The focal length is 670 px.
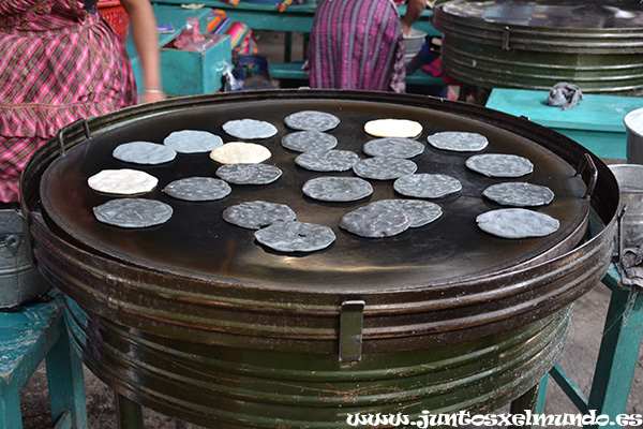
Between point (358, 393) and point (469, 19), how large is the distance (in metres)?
2.90

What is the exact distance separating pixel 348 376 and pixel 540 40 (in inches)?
109

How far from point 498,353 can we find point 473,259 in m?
0.20

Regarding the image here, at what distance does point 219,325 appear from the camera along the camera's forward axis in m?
1.19

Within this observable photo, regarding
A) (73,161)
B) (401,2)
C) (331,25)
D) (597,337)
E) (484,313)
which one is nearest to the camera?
(484,313)

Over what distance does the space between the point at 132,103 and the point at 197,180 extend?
3.37 feet

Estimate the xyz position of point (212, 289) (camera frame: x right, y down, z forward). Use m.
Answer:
(-0.19, 0.13, 1.16)

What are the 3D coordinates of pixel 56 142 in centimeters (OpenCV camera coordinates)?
(-73, -20, 183)

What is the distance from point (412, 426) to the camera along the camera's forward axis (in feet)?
4.39

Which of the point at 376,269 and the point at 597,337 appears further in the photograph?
the point at 597,337

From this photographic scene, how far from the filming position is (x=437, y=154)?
1.95m

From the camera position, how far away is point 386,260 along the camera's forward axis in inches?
54.4

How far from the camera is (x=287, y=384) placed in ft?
4.17

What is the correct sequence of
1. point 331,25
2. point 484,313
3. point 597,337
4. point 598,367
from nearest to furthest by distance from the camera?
1. point 484,313
2. point 598,367
3. point 597,337
4. point 331,25

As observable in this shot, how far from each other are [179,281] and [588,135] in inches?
87.6

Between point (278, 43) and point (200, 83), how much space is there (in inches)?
194

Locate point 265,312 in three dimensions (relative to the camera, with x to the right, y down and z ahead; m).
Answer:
(-0.10, 0.17, 1.17)

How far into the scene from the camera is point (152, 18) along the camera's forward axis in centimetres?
237

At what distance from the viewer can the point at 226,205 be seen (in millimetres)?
1630

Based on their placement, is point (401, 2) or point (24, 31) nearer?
point (24, 31)

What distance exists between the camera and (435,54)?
5.61 metres

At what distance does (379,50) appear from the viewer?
453 cm

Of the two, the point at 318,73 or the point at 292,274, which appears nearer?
the point at 292,274
